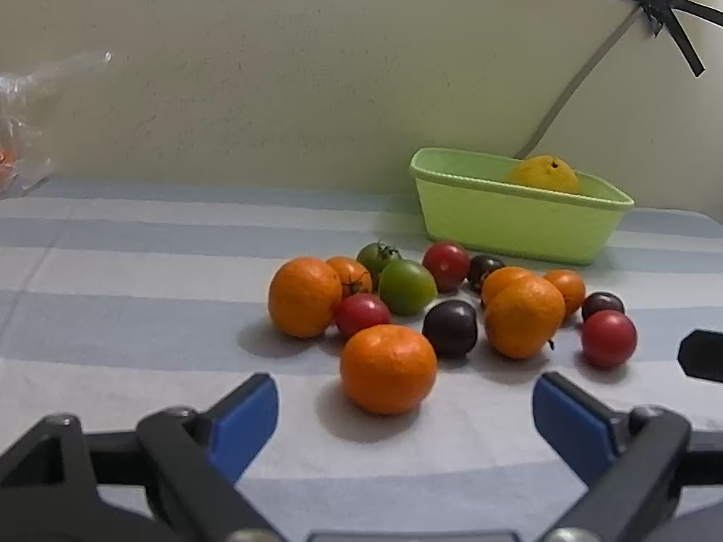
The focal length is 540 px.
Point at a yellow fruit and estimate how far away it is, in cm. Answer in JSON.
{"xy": [547, 173], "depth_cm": 46.7}
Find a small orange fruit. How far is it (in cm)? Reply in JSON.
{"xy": [305, 294], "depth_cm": 24.0}
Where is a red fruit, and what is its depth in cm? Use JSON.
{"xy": [608, 333], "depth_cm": 25.7}
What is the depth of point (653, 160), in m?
0.619
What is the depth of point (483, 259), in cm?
32.8
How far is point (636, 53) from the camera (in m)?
0.552
